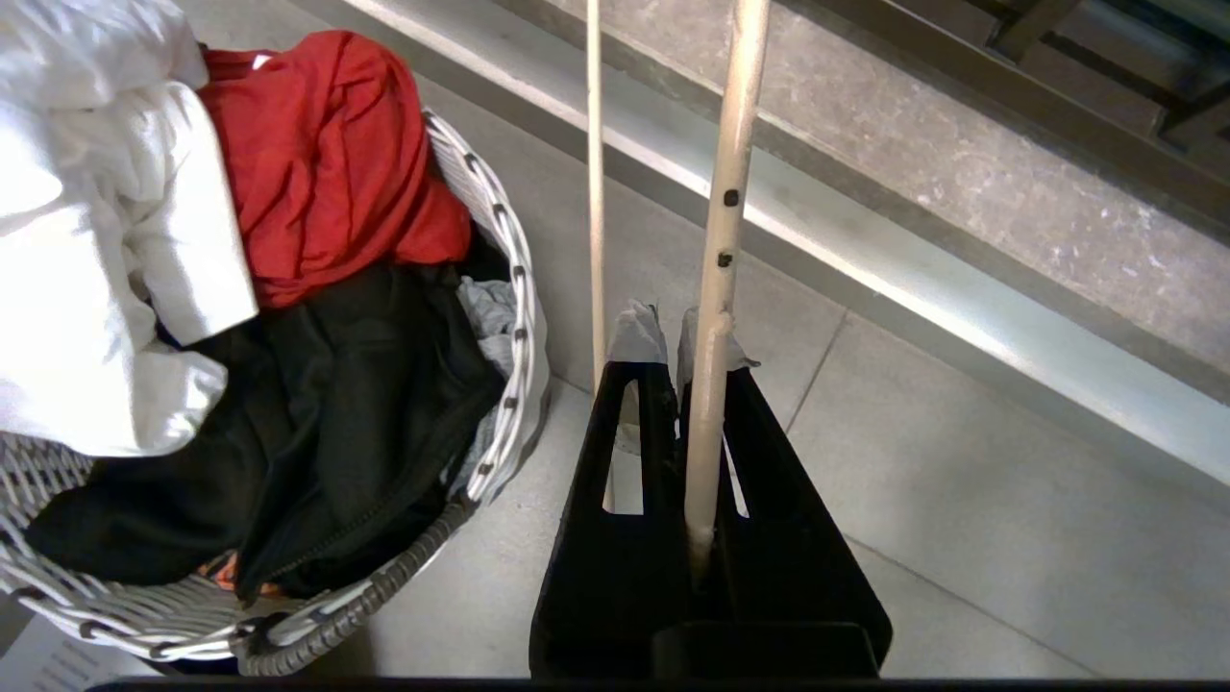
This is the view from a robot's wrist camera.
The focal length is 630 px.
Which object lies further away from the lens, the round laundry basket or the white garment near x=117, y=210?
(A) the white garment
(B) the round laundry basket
B
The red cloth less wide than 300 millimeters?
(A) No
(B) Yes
B
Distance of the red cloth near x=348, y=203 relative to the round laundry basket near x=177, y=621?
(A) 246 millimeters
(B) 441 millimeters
A
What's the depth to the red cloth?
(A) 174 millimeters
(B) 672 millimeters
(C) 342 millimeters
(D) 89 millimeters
C
